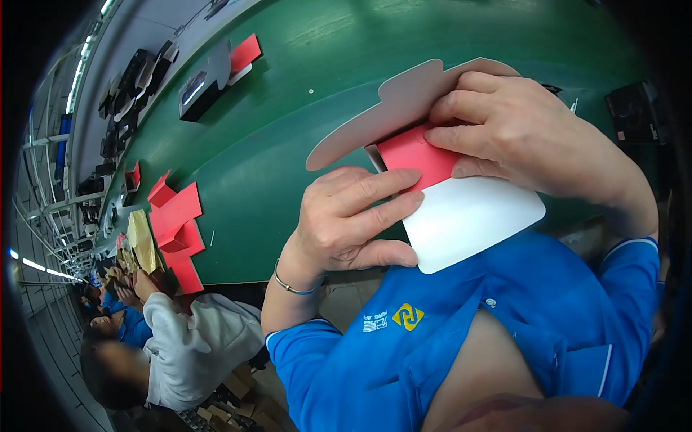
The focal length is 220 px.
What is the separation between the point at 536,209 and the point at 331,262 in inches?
6.38

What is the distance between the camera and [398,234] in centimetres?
16.6

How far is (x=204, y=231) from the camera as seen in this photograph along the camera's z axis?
470 millimetres

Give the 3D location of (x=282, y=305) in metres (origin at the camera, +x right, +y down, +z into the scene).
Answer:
(-0.083, 0.097, 0.252)

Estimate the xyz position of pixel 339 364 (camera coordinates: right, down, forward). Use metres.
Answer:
(-0.010, 0.137, 0.190)

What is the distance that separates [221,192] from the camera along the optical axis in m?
0.428

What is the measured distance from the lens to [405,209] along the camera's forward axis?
16.0 centimetres

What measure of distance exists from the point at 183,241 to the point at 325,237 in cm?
57.1

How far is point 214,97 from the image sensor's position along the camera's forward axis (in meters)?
0.390

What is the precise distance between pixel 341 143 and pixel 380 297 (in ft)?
0.537

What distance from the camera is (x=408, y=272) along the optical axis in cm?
23.9

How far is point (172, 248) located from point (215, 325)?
0.931 feet

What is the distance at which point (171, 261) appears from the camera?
0.545m

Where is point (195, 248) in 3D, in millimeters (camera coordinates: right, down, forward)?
(-416, 57, 488)

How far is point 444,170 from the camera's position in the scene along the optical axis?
161mm

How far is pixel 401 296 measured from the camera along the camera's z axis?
0.724 feet

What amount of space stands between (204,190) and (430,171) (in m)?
0.498
